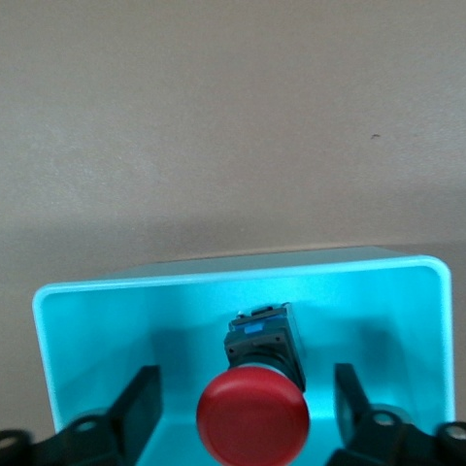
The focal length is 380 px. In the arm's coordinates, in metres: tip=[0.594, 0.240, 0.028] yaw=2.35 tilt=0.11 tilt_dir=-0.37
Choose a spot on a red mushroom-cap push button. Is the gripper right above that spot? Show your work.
Red mushroom-cap push button: at (252, 418)
Going straight down, the gripper lands at: (248, 379)
Error right in the picture ≈ 0.009 m
Error up in the picture ≈ 0.009 m (measured in the arm's xy plane; from this camera angle, the point appears below the landing spot)
Picture right, in the arm's axes = (cos(yaw), sin(yaw)) = (cos(2.35), sin(2.35)) = (-0.703, 0.711)
Picture up, in the arm's axes = (-sin(yaw), cos(yaw)) = (-0.711, -0.703)
Move = error right * picture right + error up * picture up = 0.009 * (-0.703, 0.711) + 0.009 * (-0.711, -0.703) = (-0.013, 0.000) m
Target = tip + move = (0.594, 0.240) + (-0.013, 0.000) = (0.581, 0.240) m
Length of the move = sqrt((-0.013)^2 + 0.000^2) = 0.013 m
Lined up (within 0.02 m)? 0.013 < 0.02, so yes
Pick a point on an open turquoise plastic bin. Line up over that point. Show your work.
Open turquoise plastic bin: at (414, 291)
Going straight down, the gripper lands at: (248, 379)
Error right in the picture ≈ 0.068 m
Error up in the picture ≈ 0.041 m
Picture right, in the arm's axes = (cos(yaw), sin(yaw)) = (cos(2.35), sin(2.35)) = (-0.703, 0.711)
Picture up, in the arm's axes = (-sin(yaw), cos(yaw)) = (-0.711, -0.703)
Move = error right * picture right + error up * picture up = 0.068 * (-0.703, 0.711) + 0.041 * (-0.711, -0.703) = (-0.077, 0.020) m
Target = tip + move = (0.594, 0.240) + (-0.077, 0.020) = (0.517, 0.260) m
Length of the move = sqrt((-0.077)^2 + 0.020^2) = 0.080 m
Lined up already (within 0.02 m)? 0.080 >= 0.02, so no
